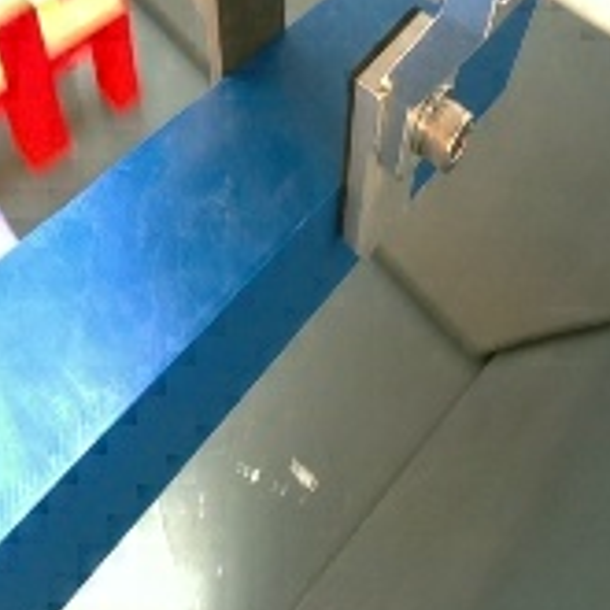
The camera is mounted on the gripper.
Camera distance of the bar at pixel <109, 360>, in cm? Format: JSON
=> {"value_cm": 9.9}
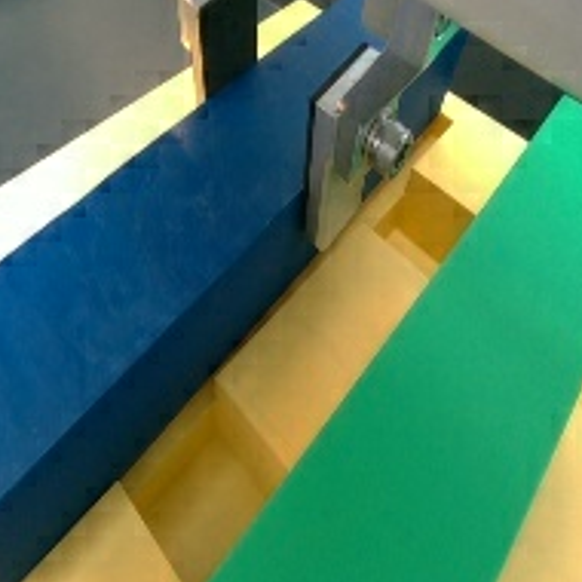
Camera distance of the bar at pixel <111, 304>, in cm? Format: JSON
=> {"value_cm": 10.3}
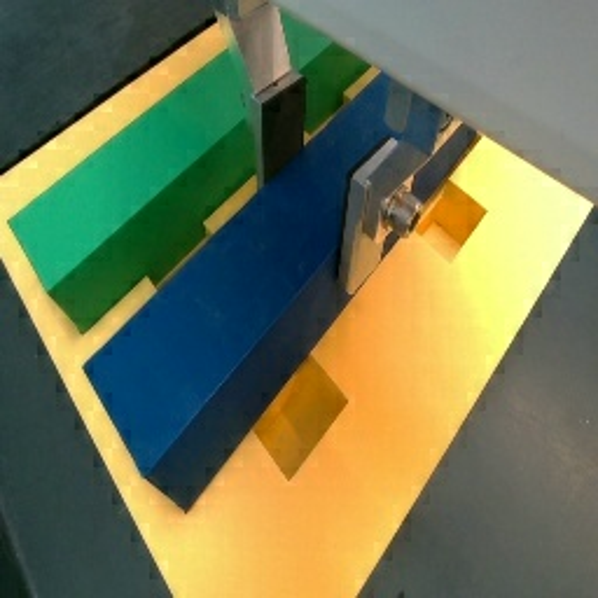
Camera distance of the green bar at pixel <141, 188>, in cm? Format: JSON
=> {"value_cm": 15.4}
